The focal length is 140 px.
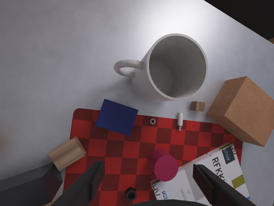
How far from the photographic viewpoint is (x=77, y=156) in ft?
0.768

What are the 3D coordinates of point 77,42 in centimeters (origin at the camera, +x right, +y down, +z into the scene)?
(-10.4, -10.5, 25.4)

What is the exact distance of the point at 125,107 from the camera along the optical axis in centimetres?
22.4

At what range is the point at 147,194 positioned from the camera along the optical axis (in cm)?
27.6

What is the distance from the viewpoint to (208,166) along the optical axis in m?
0.287

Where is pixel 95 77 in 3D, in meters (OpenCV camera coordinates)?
(-0.073, -0.046, 0.259)

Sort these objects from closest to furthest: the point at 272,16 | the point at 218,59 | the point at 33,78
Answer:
the point at 33,78 → the point at 218,59 → the point at 272,16

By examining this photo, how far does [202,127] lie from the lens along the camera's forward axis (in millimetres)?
300

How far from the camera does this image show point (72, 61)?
25.2 cm

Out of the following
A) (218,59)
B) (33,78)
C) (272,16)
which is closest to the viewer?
(33,78)

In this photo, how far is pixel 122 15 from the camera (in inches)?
10.63

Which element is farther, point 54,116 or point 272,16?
point 272,16

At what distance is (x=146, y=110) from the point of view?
277 mm

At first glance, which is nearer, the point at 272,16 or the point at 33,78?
the point at 33,78

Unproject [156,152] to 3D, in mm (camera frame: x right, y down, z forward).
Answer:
(36, 93, 266)

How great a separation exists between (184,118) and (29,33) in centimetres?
31.6

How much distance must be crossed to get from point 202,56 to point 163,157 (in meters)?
0.168

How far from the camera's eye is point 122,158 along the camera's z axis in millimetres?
267

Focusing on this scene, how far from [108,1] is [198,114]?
277mm

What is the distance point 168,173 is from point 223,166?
0.453 feet

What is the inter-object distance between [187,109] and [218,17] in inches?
8.35

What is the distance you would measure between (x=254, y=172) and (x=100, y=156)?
35.4cm
